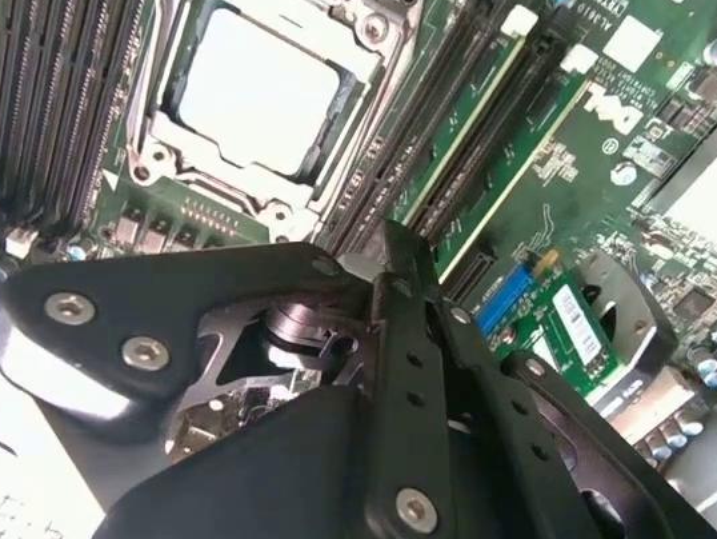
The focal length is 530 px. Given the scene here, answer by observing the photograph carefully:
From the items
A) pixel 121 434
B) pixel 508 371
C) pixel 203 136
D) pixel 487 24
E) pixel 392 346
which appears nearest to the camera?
pixel 121 434

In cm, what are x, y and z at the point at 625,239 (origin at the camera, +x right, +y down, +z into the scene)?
(9.9, -1.1, 19.4)

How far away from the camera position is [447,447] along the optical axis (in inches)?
3.07

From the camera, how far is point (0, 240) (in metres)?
0.192

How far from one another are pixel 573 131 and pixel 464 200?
4.2 centimetres

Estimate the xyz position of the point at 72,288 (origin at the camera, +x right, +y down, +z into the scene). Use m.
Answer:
(-0.043, 0.003, 0.079)

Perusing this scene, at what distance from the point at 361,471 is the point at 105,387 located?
35 mm

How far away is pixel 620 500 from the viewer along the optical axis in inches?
3.88

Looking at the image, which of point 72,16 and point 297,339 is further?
point 72,16

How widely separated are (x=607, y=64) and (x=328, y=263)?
113 millimetres

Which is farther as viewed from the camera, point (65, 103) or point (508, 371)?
point (65, 103)

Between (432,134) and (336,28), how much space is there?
0.045m

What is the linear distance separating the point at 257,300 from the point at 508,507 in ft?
0.185

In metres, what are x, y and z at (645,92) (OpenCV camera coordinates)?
(0.092, -0.056, 0.168)

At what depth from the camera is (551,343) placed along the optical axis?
166 mm

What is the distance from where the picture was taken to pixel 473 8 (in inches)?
6.12

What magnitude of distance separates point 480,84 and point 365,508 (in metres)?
0.140

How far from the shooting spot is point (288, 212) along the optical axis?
0.191m

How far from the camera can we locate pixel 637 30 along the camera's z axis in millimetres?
159

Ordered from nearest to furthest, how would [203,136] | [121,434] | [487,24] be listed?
1. [121,434]
2. [487,24]
3. [203,136]

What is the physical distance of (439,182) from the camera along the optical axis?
18.2cm

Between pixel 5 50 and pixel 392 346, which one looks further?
pixel 5 50

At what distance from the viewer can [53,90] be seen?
178 millimetres
